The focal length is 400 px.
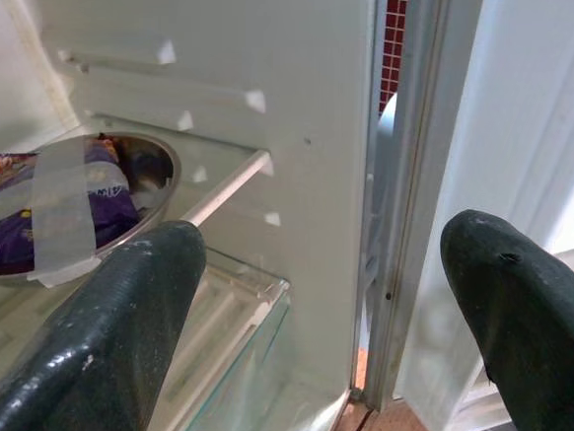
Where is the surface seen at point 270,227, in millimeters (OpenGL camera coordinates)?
(-17, -13, -438)

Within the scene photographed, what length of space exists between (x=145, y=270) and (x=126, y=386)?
1.9 centimetres

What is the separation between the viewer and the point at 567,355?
0.192 ft

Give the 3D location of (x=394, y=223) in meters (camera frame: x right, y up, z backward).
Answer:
(0.099, -0.007, -0.363)

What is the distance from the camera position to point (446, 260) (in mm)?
98

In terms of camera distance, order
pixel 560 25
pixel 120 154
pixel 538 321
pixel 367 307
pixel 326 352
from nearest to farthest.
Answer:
pixel 538 321, pixel 560 25, pixel 120 154, pixel 367 307, pixel 326 352

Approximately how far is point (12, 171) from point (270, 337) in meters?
0.32

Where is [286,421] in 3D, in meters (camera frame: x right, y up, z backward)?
(0.000, -0.304, -0.584)

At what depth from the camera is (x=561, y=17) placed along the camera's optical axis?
7.80 inches

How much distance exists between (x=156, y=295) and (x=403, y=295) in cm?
38.1

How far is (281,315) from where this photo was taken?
1.628ft

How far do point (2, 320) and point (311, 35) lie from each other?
1.425 feet

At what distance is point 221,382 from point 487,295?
0.37m

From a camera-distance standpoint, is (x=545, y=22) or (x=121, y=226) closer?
(x=545, y=22)

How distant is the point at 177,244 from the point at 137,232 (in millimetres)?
185

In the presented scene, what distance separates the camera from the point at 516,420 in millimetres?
72

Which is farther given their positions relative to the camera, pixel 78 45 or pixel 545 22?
pixel 78 45

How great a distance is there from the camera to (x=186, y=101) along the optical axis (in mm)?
373

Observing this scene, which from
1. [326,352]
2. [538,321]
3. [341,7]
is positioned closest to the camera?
[538,321]

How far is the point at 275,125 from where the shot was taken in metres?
0.34

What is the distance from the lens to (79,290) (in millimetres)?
67

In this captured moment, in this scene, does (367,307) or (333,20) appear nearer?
(333,20)

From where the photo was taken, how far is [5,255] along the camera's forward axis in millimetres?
244
